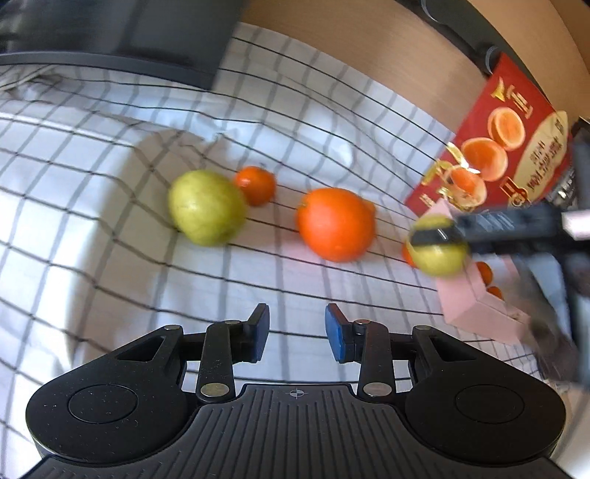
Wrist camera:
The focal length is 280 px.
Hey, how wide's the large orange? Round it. Approx. 0.08 meters
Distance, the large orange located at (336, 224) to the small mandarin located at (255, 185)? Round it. Approx. 0.09 meters
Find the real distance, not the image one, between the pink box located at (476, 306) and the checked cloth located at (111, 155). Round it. Approx. 0.40 meters
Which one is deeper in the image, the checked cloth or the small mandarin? The small mandarin
